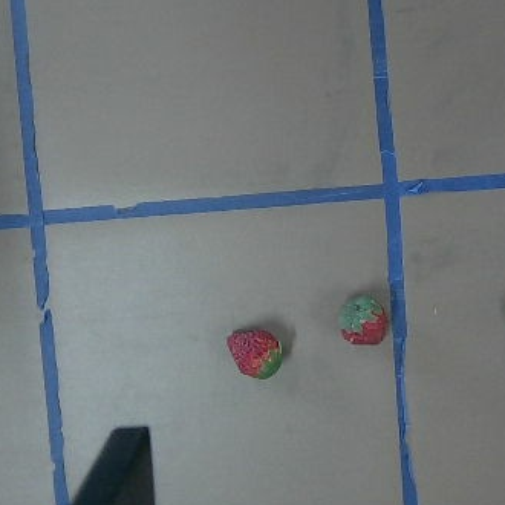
The fingertips would draw even with the strawberry at (254, 349) after a forward move of 29.9 cm.
Compared with the jaws, the strawberry at (254, 349) is off to the left.
